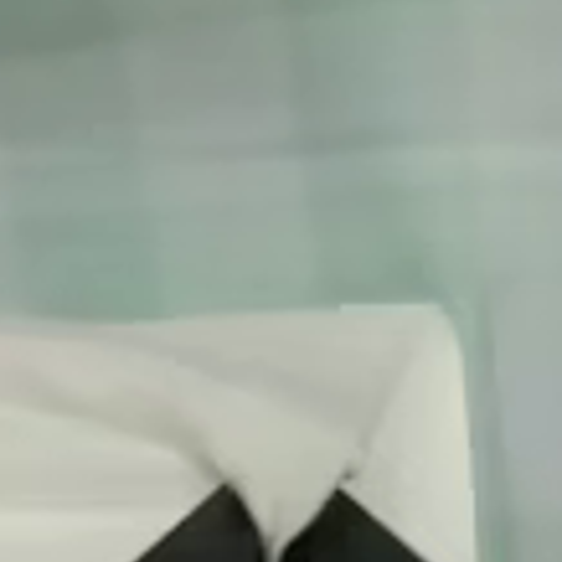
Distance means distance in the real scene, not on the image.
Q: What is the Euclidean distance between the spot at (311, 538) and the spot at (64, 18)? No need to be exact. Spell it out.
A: One hundred eighty-three millimetres.
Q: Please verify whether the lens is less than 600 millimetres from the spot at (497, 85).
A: Yes.
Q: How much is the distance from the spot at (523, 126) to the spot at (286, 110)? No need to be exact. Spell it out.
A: Fifty-eight millimetres.
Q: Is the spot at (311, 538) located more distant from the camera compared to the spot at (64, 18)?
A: No.
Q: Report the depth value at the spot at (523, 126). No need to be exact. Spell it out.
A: Two hundred seventy-five millimetres.
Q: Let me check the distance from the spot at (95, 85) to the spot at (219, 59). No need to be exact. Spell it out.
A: Thirty-five millimetres.
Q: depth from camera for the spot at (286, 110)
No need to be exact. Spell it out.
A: Two hundred ninety-one millimetres.
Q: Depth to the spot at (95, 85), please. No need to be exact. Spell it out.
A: Three hundred four millimetres.
